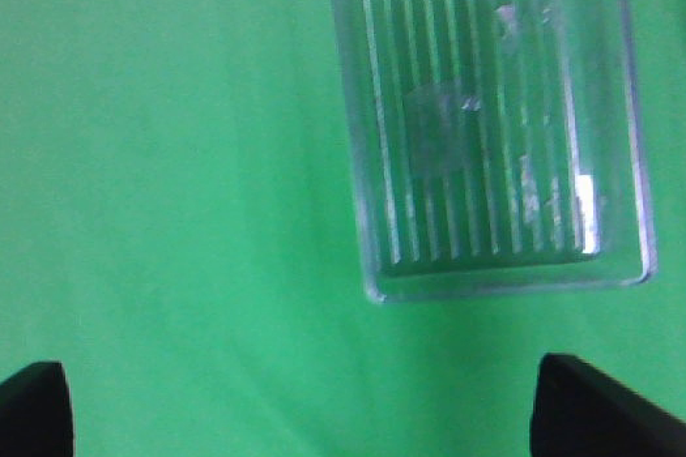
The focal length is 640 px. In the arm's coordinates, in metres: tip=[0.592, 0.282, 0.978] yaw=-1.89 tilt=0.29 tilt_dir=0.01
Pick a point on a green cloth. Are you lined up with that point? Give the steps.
Green cloth: at (118, 196)
Going straight down, the gripper lands at: (334, 253)
Offset right in the picture ~ -0.125 m
Offset up in the picture ~ 0.029 m
Picture right, in the arm's axes = (cos(yaw), sin(yaw)) = (cos(-1.89), sin(-1.89)) = (-0.314, -0.949)
Picture up, in the arm's axes = (-sin(yaw), cos(yaw)) = (0.949, -0.314)
Move = offset right * picture right + offset up * picture up = -0.125 * (-0.314, -0.949) + 0.029 * (0.949, -0.314) = (0.067, 0.110) m
Goal = tip + move = (0.592, 0.282) + (0.067, 0.110) = (0.659, 0.392) m
Length of the move = sqrt(0.067**2 + 0.110**2) = 0.129 m
Lined up (within 0.02 m)? 0.129 >= 0.02, so no
